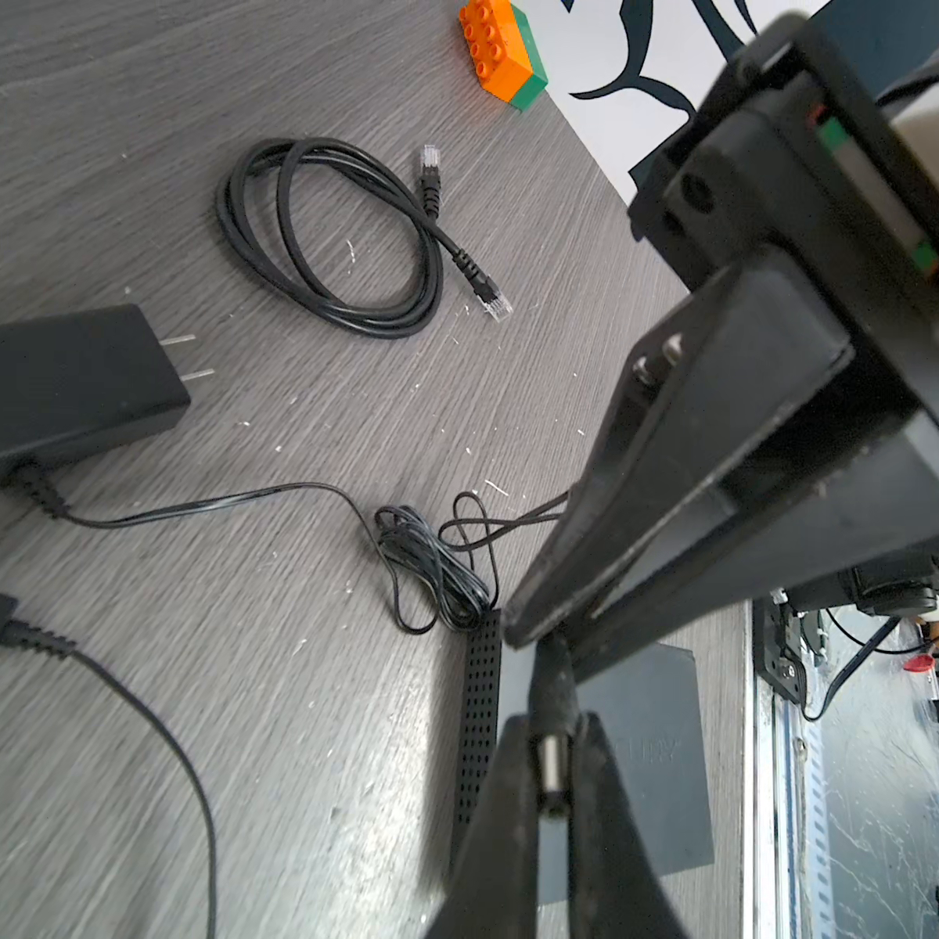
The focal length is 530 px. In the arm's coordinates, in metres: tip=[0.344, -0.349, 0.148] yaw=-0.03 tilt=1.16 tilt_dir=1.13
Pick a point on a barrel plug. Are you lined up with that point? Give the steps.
Barrel plug: pixel (552, 756)
Spot straight below the gripper: (276, 766)
Error right in the image ≈ -0.010 m (measured in the arm's xy plane; from this camera angle, the point appears right of the landing spot)
Error up in the image ≈ 0.000 m
Image right, in the arm's axes = (cos(yaw), sin(yaw)) = (cos(-0.03), sin(-0.03)) = (1.000, -0.030)
Image up, in the arm's axes = (-sin(yaw), cos(yaw)) = (0.030, 1.000)
Move = error right × image right + error up × image up = -0.010 × (1.000, -0.030) + 0.000 × (0.030, 1.000) = (-0.010, 0.000) m
New position = tip + move = (0.344, -0.349) + (-0.010, 0.000) = (0.334, -0.349) m
Length of the move = √((-0.010)² + 0.000²) = 0.010 m
Lined up (within 0.02 m)? 0.010 < 0.02, so yes
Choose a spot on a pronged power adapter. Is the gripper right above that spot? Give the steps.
Pronged power adapter: pixel (55, 390)
Spot straight below the gripper: (276, 766)
Error right in the image ≈ -0.092 m
Error up in the image ≈ 0.085 m
Image right, in the arm's axes = (cos(yaw), sin(yaw)) = (cos(-0.03), sin(-0.03)) = (1.000, -0.030)
Image up, in the arm's axes = (-sin(yaw), cos(yaw)) = (0.030, 1.000)
Move = error right × image right + error up × image up = -0.092 × (1.000, -0.030) + 0.085 × (0.030, 1.000) = (-0.089, 0.088) m
New position = tip + move = (0.344, -0.349) + (-0.089, 0.088) = (0.255, -0.261) m
Length of the move = √((-0.089)² + 0.088²) = 0.125 m
Lined up (within 0.02 m)? 0.125 ≥ 0.02, so no
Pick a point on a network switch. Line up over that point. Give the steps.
Network switch: pixel (648, 732)
Spot straight below the gripper: (276, 766)
Error right in the image ≈ 0.181 m
Error up in the image ≈ 0.016 m
Image right, in the arm's axes = (cos(yaw), sin(yaw)) = (cos(-0.03), sin(-0.03)) = (1.000, -0.030)
Image up, in the arm's axes = (-sin(yaw), cos(yaw)) = (0.030, 1.000)
Move = error right × image right + error up × image up = 0.181 × (1.000, -0.030) + 0.016 × (0.030, 1.000) = (0.181, 0.011) m
New position = tip + move = (0.344, -0.349) + (0.181, 0.011) = (0.525, -0.338) m
Length of the move = √(0.181² + 0.011²) = 0.181 m
Lined up already (within 0.02 m)? 0.181 ≥ 0.02, so no
